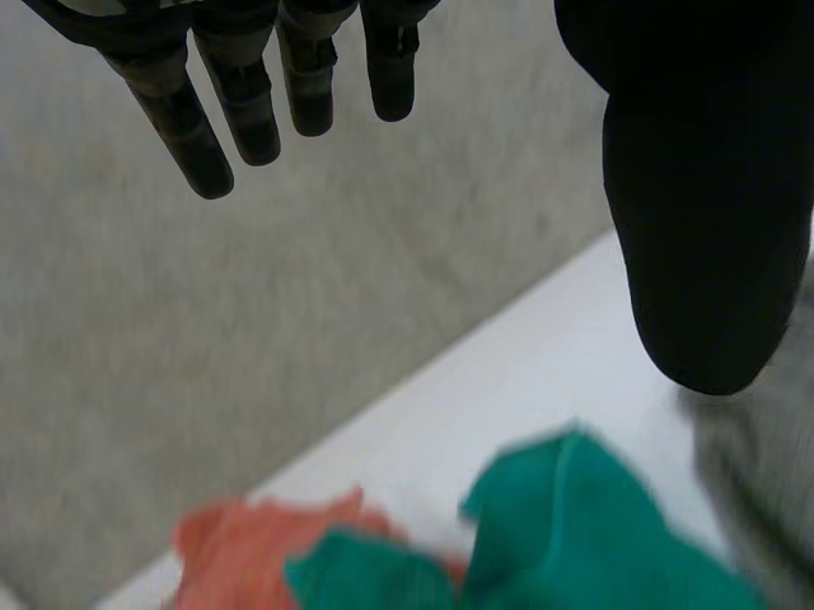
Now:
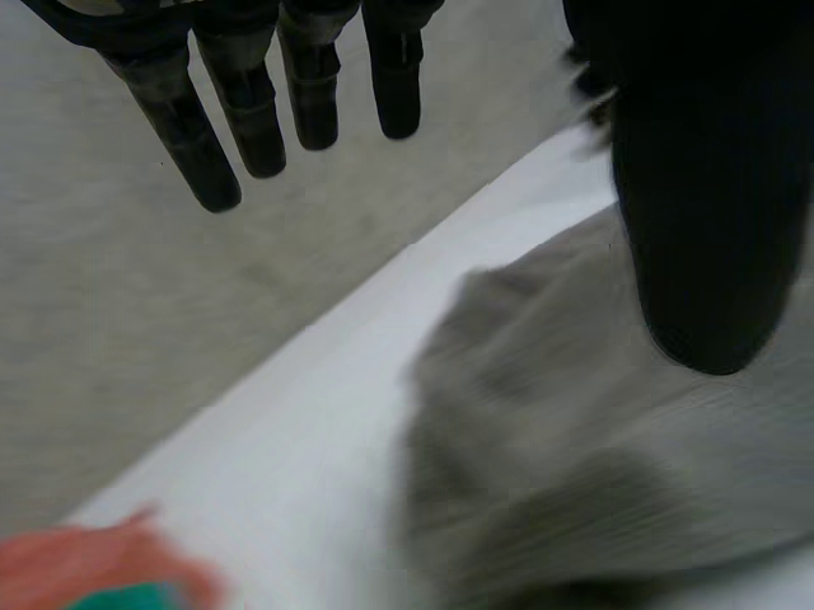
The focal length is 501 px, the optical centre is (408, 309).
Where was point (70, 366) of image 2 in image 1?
[266, 345]
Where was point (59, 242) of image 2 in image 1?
[265, 225]
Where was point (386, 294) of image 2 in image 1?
[575, 295]
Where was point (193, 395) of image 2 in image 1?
[369, 384]
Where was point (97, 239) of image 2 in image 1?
[297, 224]
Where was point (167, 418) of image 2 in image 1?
[344, 404]
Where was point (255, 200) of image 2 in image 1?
[439, 192]
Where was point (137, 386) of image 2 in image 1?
[321, 370]
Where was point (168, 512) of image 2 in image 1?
[378, 498]
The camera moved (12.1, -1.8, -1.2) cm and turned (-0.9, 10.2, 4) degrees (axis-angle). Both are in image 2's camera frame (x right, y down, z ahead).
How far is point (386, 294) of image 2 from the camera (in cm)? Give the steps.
Match in image 1: (575, 295)
Lens distortion: small
Without the rotation = (575, 295) rotated by (0.9, -10.2, -4) degrees = (479, 280)
Parallax in x = 479 - 386 = 93 px
Pixels from centre = 479 - 408 = 71 px
Depth = (focal length × move right - pixels from centre × move ahead) / parallax = (501 × 12.1 - 71 × (-1.2)) / 93 = (6062.1 - (-85.2)) / 93 = 6147.3 / 93 = 66.1 cm
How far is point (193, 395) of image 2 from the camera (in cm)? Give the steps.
Match in image 1: (369, 384)
Lens distortion: small
Without the rotation = (369, 384) rotated by (0.9, -10.2, -4) degrees = (283, 384)
Parallax in x = 283 - 193 = 90 px
Pixels from centre = 283 - 408 = -125 px
Depth = (focal length × move right - pixels from centre × move ahead) / parallax = (501 × 12.1 - (-125) × (-1.2)) / 90 = (6062.1 - 150) / 90 = 5912.1 / 90 = 65.7 cm
